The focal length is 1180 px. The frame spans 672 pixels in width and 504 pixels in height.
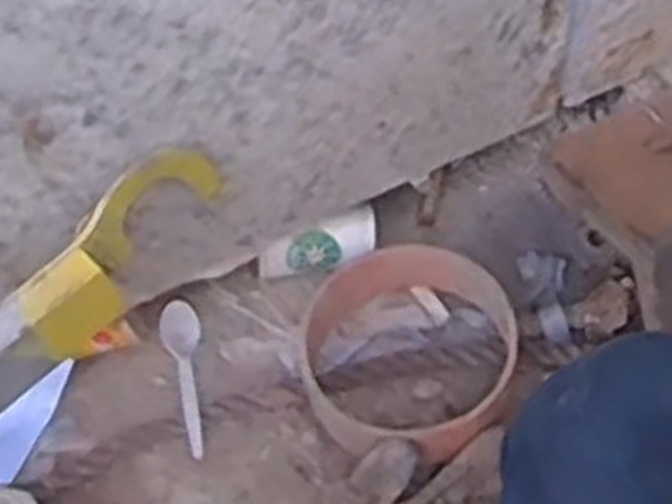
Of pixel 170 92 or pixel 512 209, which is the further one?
pixel 512 209

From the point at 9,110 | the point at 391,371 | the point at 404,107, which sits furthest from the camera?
the point at 391,371

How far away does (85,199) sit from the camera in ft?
2.379

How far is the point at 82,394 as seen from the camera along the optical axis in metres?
0.974

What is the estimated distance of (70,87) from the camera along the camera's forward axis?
0.634 m

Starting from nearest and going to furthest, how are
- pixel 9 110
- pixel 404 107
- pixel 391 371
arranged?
pixel 9 110 < pixel 404 107 < pixel 391 371

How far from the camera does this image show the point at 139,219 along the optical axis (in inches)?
30.21

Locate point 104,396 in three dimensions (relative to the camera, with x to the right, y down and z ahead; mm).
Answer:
(-189, 118, 961)

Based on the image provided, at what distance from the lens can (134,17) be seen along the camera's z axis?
2.023 feet

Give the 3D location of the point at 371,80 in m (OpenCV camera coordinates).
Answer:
(0.023, -0.109, 0.760)

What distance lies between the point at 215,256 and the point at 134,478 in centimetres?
18.6

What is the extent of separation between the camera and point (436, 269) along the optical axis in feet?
3.028

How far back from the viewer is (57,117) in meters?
0.651

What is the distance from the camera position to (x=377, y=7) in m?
0.701

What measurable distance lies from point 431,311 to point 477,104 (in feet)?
0.612

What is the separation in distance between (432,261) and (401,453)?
167 mm

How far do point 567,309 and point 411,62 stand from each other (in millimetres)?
265

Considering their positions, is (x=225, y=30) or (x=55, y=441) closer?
(x=225, y=30)

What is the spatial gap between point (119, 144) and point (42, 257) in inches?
4.07

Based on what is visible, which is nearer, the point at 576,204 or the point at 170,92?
the point at 170,92

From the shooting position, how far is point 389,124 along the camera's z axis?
806 millimetres

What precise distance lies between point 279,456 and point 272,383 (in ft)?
0.206

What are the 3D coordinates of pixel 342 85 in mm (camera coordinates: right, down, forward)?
(4, -104, 747)
